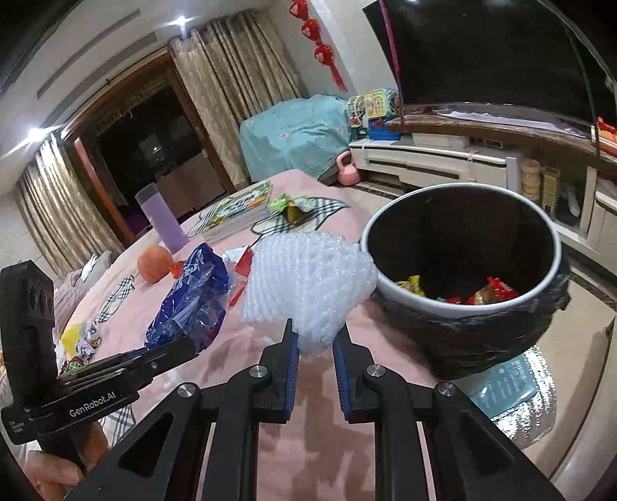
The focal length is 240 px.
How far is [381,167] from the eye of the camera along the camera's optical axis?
4.542ft

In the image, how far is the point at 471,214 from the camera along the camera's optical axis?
247mm

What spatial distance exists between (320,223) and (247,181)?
2332mm

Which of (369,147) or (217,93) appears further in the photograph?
(217,93)

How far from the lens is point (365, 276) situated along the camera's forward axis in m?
0.126

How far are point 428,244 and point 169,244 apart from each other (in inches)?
23.15

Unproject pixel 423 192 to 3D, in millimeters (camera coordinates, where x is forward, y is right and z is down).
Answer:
(263, 137, -90)

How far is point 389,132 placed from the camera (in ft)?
4.038

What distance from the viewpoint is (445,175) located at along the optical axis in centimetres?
95.0

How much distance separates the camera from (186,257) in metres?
0.494

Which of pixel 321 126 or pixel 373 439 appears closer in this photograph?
pixel 373 439

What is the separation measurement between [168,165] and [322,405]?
4086 millimetres

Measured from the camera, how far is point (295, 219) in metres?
0.369

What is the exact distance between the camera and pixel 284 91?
209.0cm

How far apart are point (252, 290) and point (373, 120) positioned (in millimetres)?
1574

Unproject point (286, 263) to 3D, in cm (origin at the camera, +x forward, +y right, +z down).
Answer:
(13.3, -1.5, -0.1)

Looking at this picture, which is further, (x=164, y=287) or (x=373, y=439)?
(x=164, y=287)

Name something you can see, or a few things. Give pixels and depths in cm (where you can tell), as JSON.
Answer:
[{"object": "trash bin", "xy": [463, 308], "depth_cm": 12.4}, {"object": "white foam fruit net", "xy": [309, 285]}]
